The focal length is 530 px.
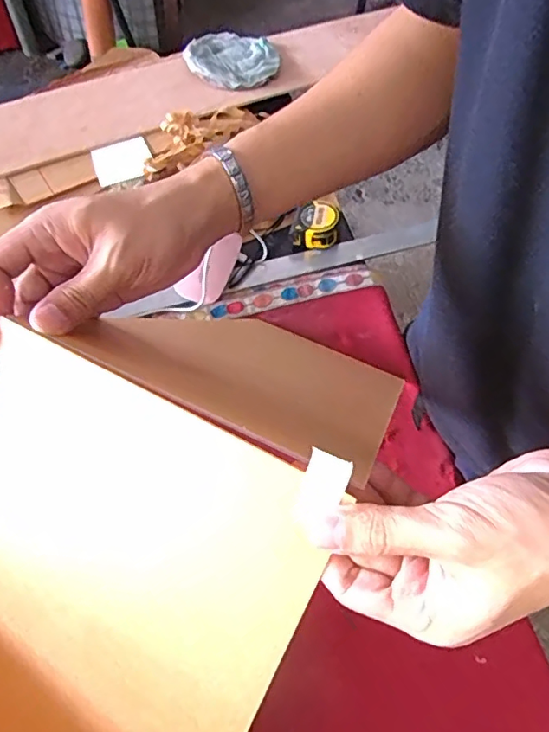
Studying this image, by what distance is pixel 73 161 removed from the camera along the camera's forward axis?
2.651 ft

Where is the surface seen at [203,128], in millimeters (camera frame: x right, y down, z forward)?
(-110, -369, 820)

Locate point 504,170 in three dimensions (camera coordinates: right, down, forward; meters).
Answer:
(0.123, -0.105, 0.283)

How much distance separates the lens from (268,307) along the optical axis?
689 mm

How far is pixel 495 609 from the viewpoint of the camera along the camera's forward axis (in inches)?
8.15

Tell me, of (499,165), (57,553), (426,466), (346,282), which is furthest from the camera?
(346,282)

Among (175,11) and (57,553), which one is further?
(175,11)

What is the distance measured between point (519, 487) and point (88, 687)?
11.73 inches

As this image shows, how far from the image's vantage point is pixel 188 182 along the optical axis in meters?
0.307

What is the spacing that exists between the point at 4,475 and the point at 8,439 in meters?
0.026

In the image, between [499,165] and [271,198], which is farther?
[271,198]

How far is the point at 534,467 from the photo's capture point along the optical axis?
23.1 cm

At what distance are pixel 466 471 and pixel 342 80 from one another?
37.6 centimetres

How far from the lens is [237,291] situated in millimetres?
703

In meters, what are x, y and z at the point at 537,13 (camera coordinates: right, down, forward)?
(0.114, -0.153, 0.229)

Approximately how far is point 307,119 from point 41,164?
2.008 ft

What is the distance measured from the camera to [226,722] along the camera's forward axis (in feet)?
0.985

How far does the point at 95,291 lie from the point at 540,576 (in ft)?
0.807

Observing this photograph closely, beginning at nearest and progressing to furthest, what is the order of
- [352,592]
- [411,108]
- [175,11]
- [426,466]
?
[352,592] < [411,108] < [426,466] < [175,11]

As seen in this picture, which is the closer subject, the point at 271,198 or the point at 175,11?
the point at 271,198

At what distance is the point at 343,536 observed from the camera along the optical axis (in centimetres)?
22.3

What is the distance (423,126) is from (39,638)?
1.389ft

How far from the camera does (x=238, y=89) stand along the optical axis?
88.5 cm
